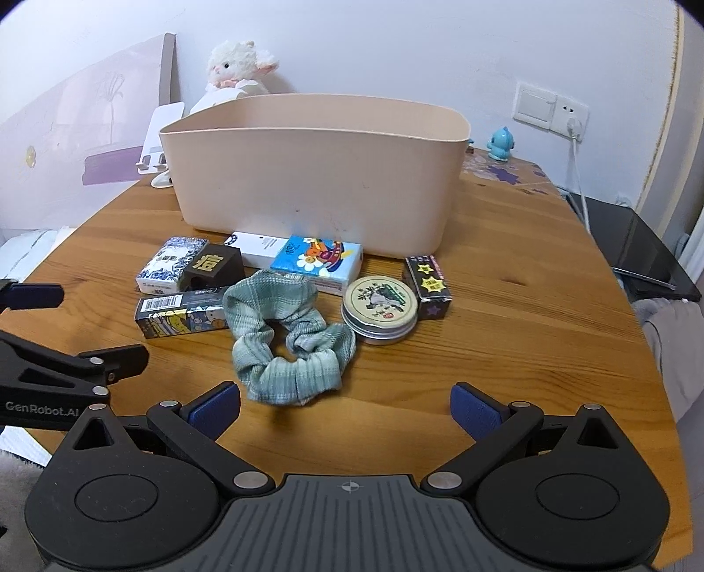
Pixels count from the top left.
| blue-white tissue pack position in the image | (x=169, y=264) |
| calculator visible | No |
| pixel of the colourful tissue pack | (x=319, y=262) |
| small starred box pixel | (x=429, y=286) |
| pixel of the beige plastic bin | (x=312, y=171) |
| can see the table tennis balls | No |
